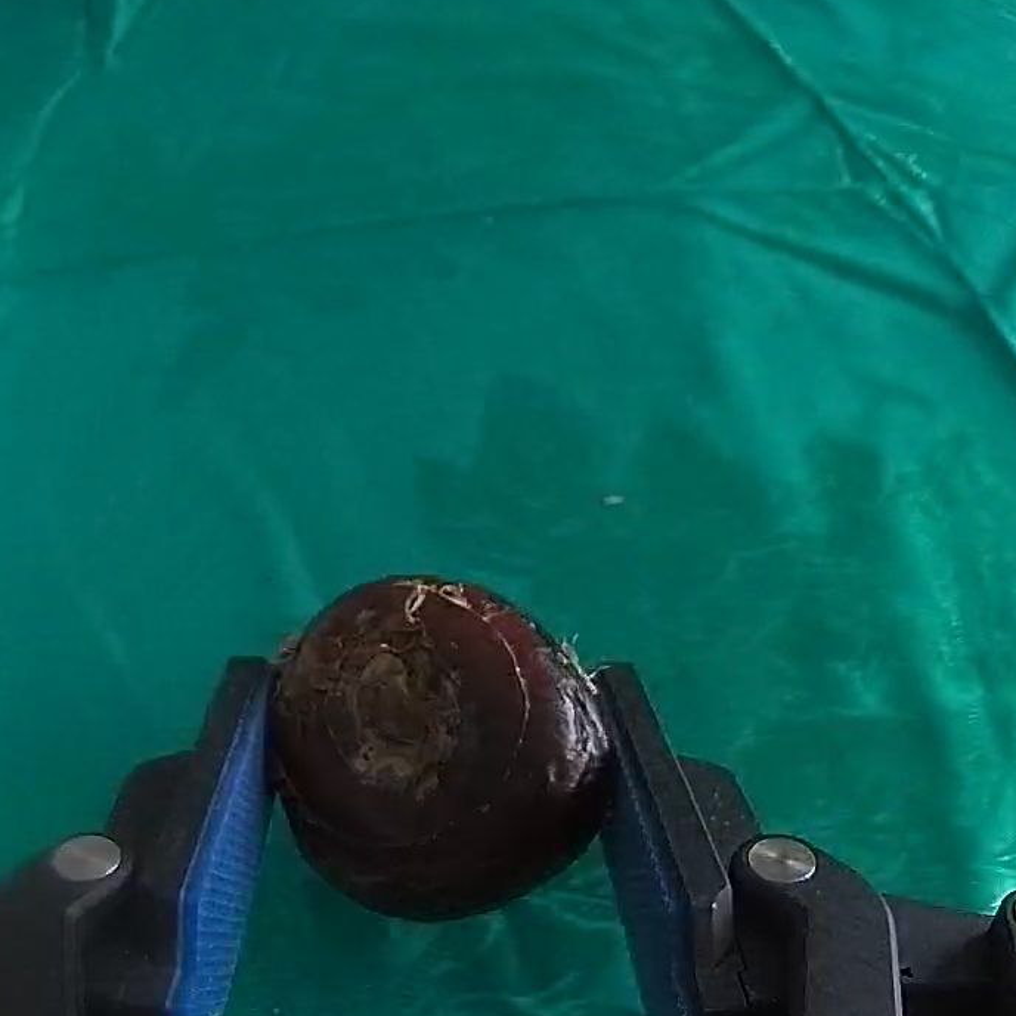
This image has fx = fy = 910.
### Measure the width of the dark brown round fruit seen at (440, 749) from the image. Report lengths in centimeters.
3.9

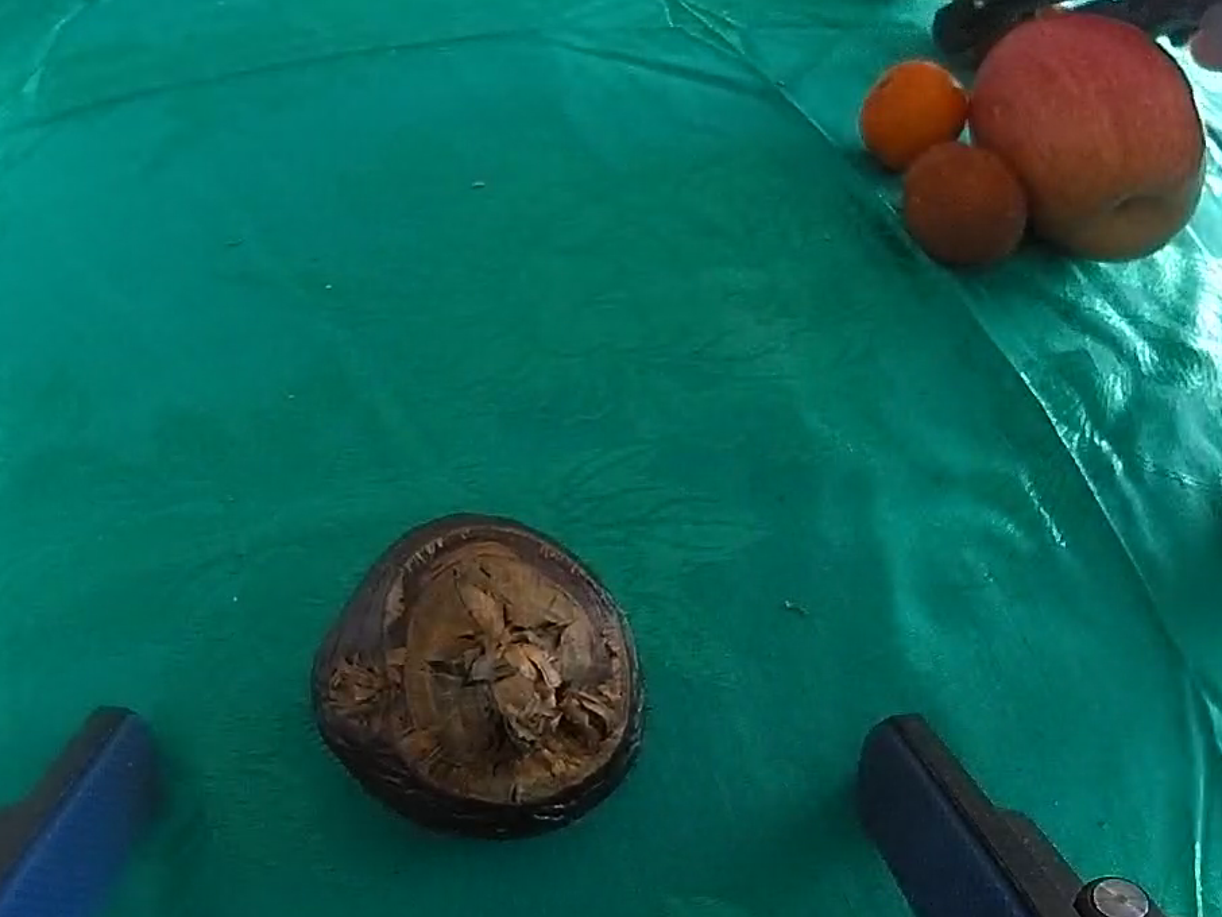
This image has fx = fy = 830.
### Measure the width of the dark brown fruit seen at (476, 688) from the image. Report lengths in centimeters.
4.0

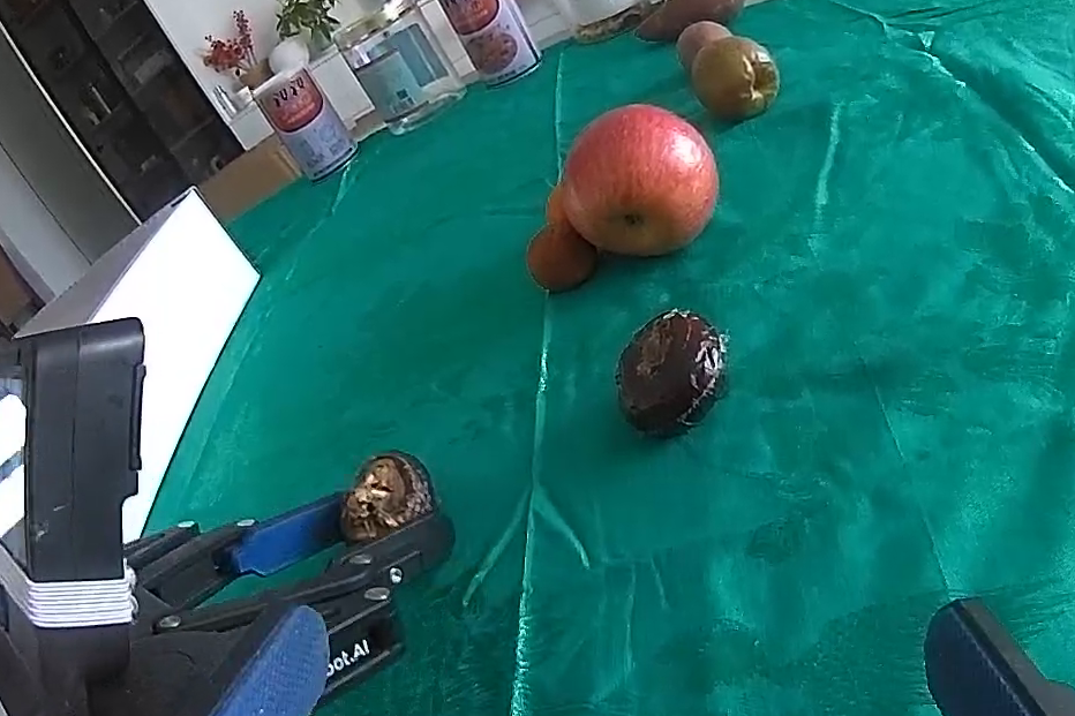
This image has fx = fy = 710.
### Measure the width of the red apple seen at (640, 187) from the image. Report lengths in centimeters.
6.3

